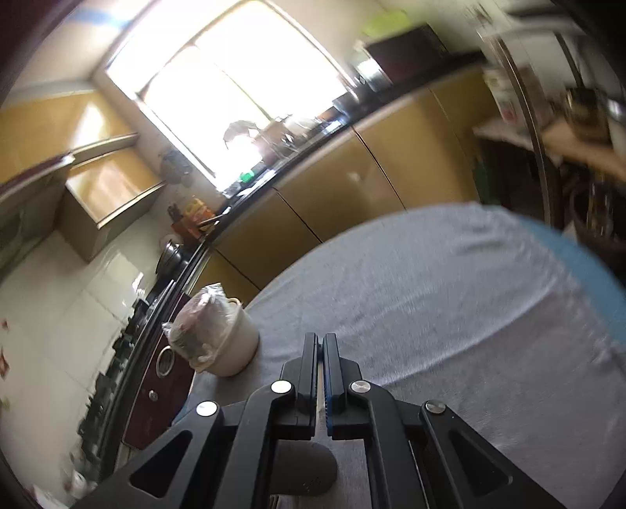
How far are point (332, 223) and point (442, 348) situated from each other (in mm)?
898

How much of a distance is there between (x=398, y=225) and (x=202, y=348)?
1.455 feet

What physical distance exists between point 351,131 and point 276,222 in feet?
1.720

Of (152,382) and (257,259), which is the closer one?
(152,382)

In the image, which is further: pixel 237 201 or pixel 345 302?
pixel 237 201

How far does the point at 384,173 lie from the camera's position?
94.9 cm

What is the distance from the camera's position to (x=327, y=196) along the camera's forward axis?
1003 millimetres

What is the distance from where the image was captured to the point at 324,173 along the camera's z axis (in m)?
0.943

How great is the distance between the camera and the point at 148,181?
1.216m

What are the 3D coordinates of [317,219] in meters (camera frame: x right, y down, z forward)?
(0.002, -0.254, 1.060)

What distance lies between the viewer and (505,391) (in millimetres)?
157

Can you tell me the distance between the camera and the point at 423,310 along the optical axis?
29.2cm

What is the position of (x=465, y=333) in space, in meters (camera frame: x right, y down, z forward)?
(0.168, 0.064, 0.231)

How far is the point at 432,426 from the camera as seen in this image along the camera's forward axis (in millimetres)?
56

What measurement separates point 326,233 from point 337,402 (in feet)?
3.471

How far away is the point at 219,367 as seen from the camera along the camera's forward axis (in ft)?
1.369

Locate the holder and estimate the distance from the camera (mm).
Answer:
(301, 469), 200 mm

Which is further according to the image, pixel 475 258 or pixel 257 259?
pixel 257 259
